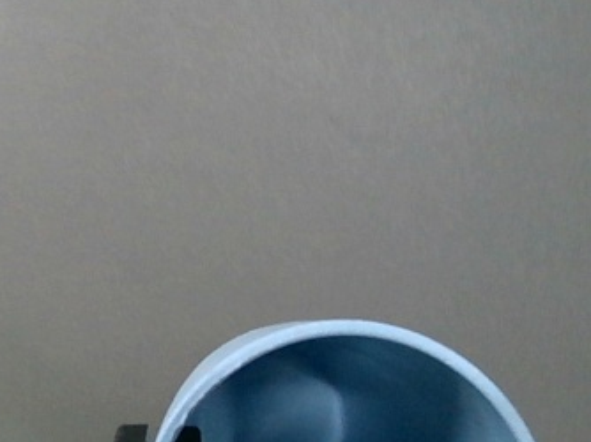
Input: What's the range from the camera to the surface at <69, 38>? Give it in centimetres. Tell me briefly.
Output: The z-distance from the camera to the surface at <69, 38> is 34.5 cm.
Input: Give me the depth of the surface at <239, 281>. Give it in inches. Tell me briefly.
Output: In this image, the depth of the surface at <239, 281> is roughly 11.0 in.
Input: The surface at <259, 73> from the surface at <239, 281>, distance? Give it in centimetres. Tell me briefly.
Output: The surface at <259, 73> and the surface at <239, 281> are 8.8 cm apart.
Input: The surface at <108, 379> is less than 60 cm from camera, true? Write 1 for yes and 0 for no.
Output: 1
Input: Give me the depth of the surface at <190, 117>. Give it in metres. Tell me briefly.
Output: From the lens, the surface at <190, 117> is about 0.303 m away.
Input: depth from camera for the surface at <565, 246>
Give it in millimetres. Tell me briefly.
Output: Relative to the camera, the surface at <565, 246> sits at a depth of 228 mm.
